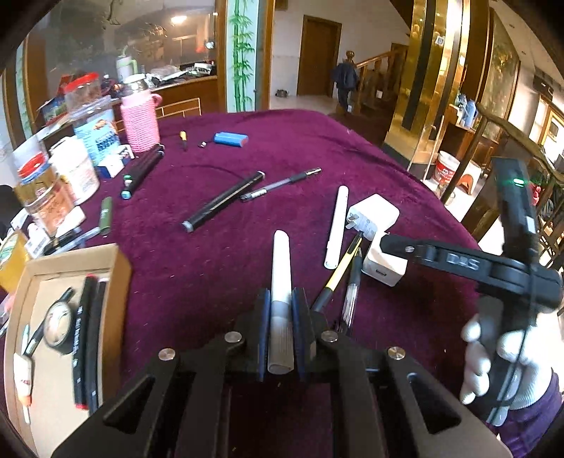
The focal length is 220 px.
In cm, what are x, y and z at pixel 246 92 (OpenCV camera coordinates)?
(-21.6, -90.1, 112.2)

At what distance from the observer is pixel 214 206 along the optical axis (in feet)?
0.850

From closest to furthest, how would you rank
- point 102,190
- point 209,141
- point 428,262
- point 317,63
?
point 428,262, point 102,190, point 209,141, point 317,63

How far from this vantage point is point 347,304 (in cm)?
18.5

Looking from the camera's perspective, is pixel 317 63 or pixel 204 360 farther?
pixel 317 63

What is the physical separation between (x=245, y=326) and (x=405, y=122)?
7.564 feet

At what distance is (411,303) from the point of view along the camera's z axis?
193mm

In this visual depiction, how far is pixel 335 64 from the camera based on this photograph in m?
3.674

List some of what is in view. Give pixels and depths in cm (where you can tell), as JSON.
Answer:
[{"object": "open cardboard box", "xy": [116, 282], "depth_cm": 15.2}, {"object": "clear-barrelled gel pen", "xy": [282, 183]}, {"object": "pink knit-covered cup", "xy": [140, 118], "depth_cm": 33.8}, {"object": "blue battery pack", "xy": [231, 138], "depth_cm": 40.7}, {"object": "yellow-and-black pen", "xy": [340, 271], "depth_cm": 21.0}, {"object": "long glossy black pen", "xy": [222, 203], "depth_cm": 26.7}]

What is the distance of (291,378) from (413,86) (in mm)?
2318

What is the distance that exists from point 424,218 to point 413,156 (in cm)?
183.9

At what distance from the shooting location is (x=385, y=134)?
2242 millimetres

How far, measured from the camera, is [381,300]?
0.197 m

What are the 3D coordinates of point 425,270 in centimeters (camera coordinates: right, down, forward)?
(17.8, 4.1, 22.2)

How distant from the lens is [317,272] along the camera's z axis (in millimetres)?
218

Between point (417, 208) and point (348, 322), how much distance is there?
249 mm

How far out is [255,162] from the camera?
36.6cm

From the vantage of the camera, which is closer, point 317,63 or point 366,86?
point 366,86
